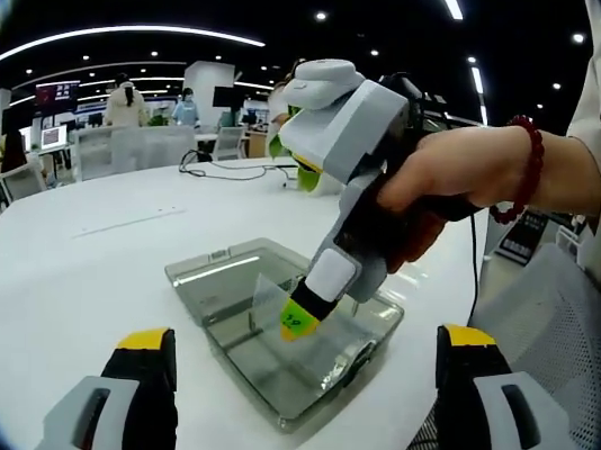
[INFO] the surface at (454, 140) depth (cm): 10.2
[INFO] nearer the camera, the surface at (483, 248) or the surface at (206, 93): surface at (483, 248)
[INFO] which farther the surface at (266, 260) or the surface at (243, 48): surface at (243, 48)
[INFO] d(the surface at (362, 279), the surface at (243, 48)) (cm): 567.3
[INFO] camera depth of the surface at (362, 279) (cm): 13.2
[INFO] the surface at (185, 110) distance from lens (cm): 322.5
